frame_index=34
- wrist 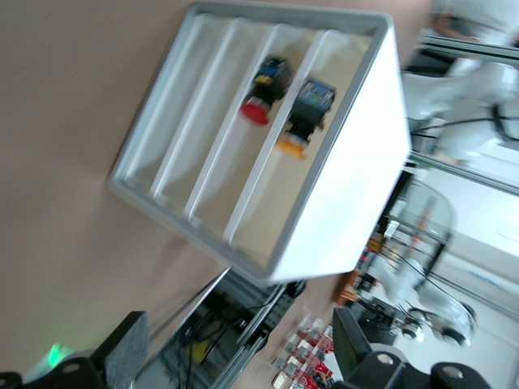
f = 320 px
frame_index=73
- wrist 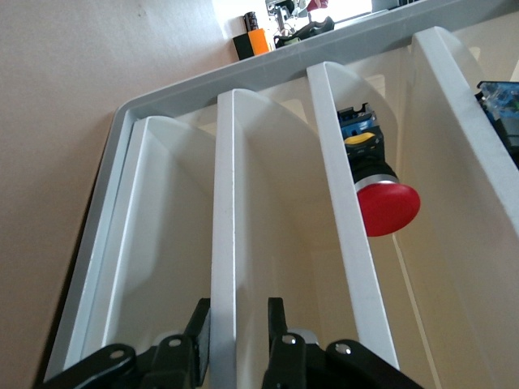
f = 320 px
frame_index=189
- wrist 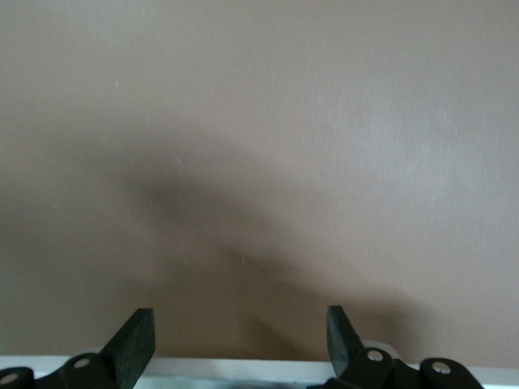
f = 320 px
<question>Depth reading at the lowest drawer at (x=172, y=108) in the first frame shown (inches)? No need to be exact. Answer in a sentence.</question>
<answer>The depth is 17 in.</answer>
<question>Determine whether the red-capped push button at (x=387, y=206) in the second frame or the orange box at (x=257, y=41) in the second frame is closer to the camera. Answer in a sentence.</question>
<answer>It looks like the red-capped push button is nearer.</answer>
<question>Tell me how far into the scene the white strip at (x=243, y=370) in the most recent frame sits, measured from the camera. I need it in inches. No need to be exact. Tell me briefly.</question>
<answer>Close to 6 in.</answer>
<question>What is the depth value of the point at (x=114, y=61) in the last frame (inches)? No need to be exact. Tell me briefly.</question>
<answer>About 8 in.</answer>
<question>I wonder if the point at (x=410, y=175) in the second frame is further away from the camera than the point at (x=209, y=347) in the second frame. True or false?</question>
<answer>true</answer>
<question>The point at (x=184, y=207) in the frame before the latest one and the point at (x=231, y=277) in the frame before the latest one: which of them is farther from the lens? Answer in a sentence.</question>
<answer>I think the point at (x=184, y=207) in the frame before the latest one.</answer>
